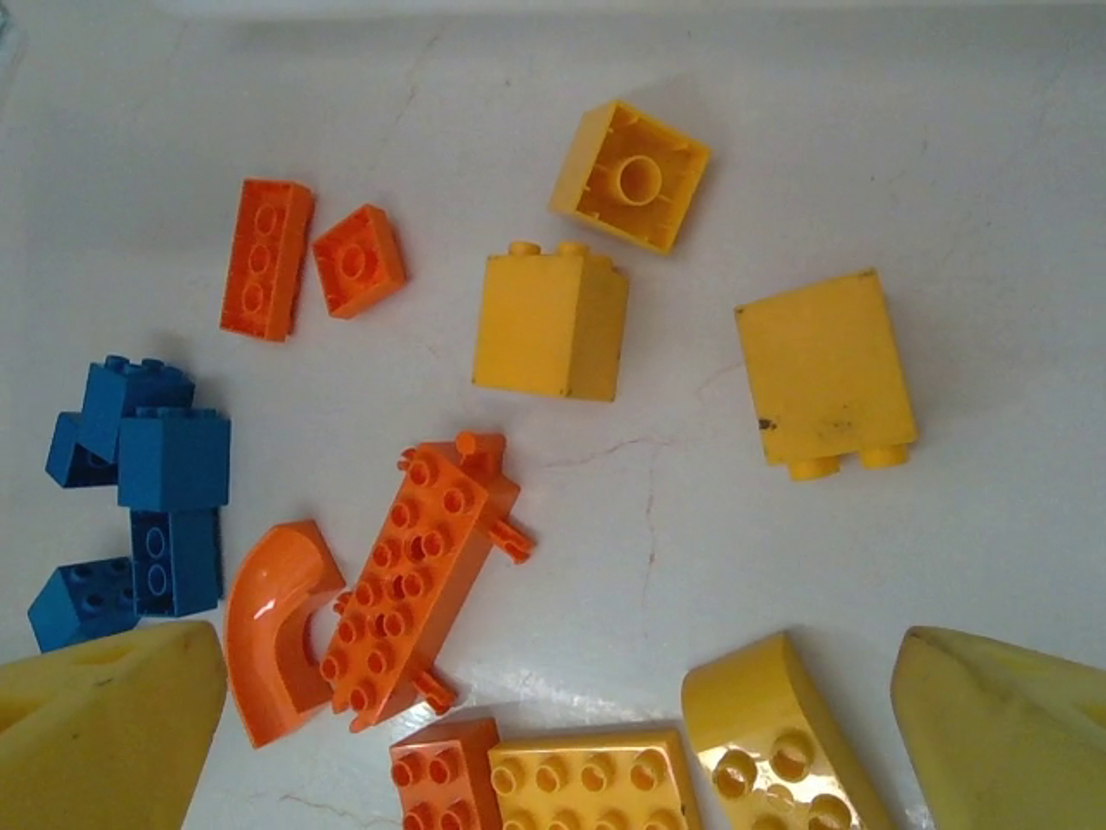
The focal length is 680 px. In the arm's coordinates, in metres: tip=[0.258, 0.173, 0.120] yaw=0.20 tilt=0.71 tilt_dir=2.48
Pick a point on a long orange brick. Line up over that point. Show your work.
Long orange brick: pixel (424, 580)
Spot straight below the gripper: (747, 553)
Offset right in the image ≈ -0.097 m
Offset up in the image ≈ -0.013 m
Image right, in the arm's axes = (cos(yaw), sin(yaw)) = (cos(0.20), sin(0.20)) = (0.980, 0.199)
Image up, in the arm's axes = (-sin(yaw), cos(yaw)) = (-0.199, 0.980)
Move = offset right × image right + offset up × image up = -0.097 × (0.980, 0.199) + (-0.013) × (-0.199, 0.980) = (-0.092, -0.032) m
Goal = tip + move = (0.258, 0.173) + (-0.092, -0.032) = (0.166, 0.141) m
Length of the move = √((-0.092)² + (-0.032)²) = 0.097 m
Already lined up (within 0.02 m)? 0.097 ≥ 0.02, so no
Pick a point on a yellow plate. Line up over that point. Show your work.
Yellow plate: pixel (597, 787)
Spot straight below the gripper: (747, 553)
Offset right in the image ≈ -0.041 m
Offset up in the image ≈ -0.069 m
Image right, in the arm's axes = (cos(yaw), sin(yaw)) = (cos(0.20), sin(0.20)) = (0.980, 0.199)
Image up, in the arm's axes = (-sin(yaw), cos(yaw)) = (-0.199, 0.980)
Move = offset right × image right + offset up × image up = -0.041 × (0.980, 0.199) + (-0.069) × (-0.199, 0.980) = (-0.026, -0.076) m
Goal = tip + move = (0.258, 0.173) + (-0.026, -0.076) = (0.232, 0.097) m
Length of the move = √((-0.026)² + (-0.076)²) = 0.080 m
Already lined up (within 0.02 m)? 0.080 ≥ 0.02, so no
